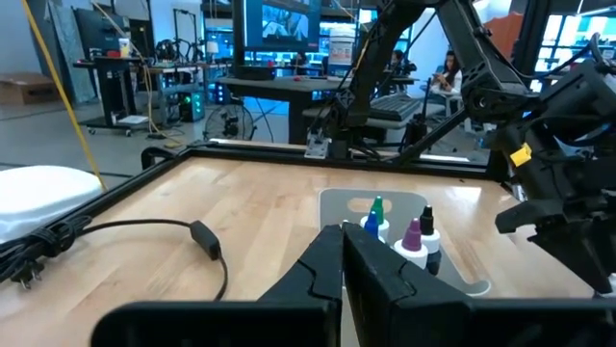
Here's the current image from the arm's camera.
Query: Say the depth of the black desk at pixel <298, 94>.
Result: 113.3 cm
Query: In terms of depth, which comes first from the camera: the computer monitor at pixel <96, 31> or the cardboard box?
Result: the computer monitor
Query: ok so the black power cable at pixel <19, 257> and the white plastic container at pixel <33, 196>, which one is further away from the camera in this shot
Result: the white plastic container
